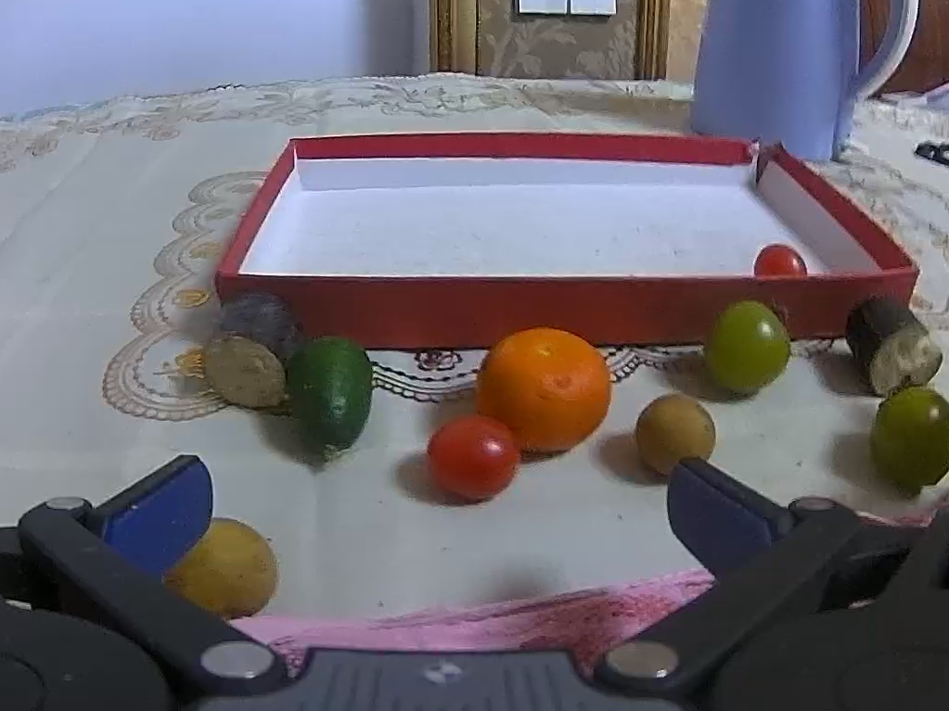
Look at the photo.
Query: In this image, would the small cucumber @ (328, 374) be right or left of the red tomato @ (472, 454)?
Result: left
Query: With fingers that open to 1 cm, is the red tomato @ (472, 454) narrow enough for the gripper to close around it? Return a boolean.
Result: false
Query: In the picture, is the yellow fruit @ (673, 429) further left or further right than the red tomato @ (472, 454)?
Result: right
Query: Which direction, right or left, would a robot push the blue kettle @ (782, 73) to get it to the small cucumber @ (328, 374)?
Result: left
